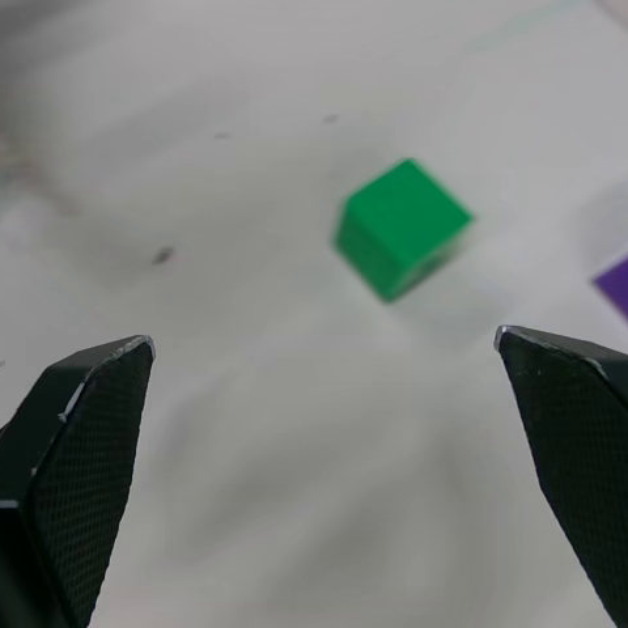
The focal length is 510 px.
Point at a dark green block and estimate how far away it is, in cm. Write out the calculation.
Location: (401, 221)
Endpoints: (353, 266), (441, 188)
Apparent size = sqrt((441 - 353)^2 + (266 - 188)^2) = 118 px
Real size ≈ 3.7 cm
Distance = focal length * real size / apparent size = 510 * 3.7 / 118 = 16.0 cm
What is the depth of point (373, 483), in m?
0.137
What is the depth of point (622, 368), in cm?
7.2
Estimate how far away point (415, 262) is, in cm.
14.7
